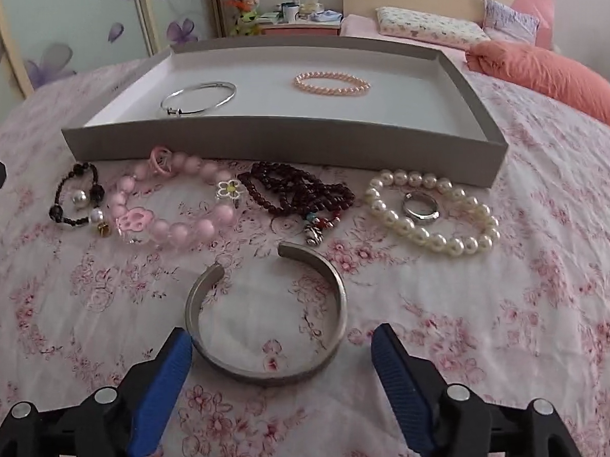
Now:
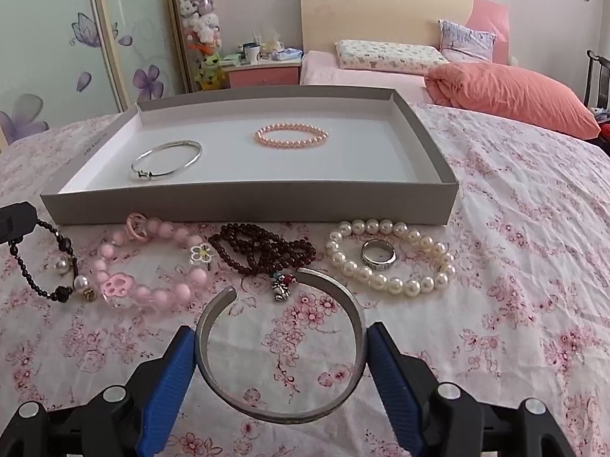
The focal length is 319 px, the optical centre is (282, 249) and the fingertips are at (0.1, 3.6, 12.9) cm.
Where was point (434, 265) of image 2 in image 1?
[477, 227]
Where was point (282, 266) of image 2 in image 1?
[317, 208]
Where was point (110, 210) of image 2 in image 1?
[135, 144]
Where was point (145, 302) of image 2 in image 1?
[163, 237]
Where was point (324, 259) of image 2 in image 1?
[362, 206]
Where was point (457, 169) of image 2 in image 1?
[503, 134]
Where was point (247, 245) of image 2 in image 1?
[280, 184]
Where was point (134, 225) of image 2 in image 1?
[159, 159]
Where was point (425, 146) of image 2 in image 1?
[470, 106]
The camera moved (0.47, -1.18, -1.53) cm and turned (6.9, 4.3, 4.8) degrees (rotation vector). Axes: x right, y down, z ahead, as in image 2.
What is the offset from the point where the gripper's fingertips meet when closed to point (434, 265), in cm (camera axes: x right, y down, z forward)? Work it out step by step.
Match in image 1: (477, 227)
Lens distortion: too large to triangulate
Estimated depth ≈ 18.0 cm
Right of the camera ≈ 9.4 cm
Down from the camera ≈ 1.0 cm
Offset = (right, down, depth) − fingertips = (9.4, 1.0, 18.0) − (0.1, 3.6, 12.9) = (9.3, -2.6, 5.1) cm
If I closed now, would that point be between the fingertips? no
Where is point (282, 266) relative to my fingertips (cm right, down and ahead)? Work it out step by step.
Match in image 1: (317, 208)
Lens distortion: small
Corrected for the turn = (317, 208) rotated by (-6.9, -4.3, -4.8) degrees = (291, 245)
Shift in y = 245 − 266 = -21 px
Pixels from centre = 245 − 249 = -4 px
Depth = (focal length × move down − pixels from centre × move ahead) / shift = (319 × (-1.18) − (-4) × (-1.53)) / (-21) = (-376.42 − 6.12) / (-21) = -382.54 / (-21) = 18.2 cm
Right of the camera = (x − centre x) × depth / focal length = (282 − 282) × 18.2 / 319 = 0.0 cm
Down from the camera = (y − centre y) × depth / focal length = (266 − 249) × 18.2 / 319 = 1.0 cm
Offset = (right, down, depth) − fingertips = (0.0, 1.0, 18.2) − (0.1, 3.6, 12.9) = (-0.1, -2.6, 5.3) cm
If I closed now, would that point be between the fingertips? no
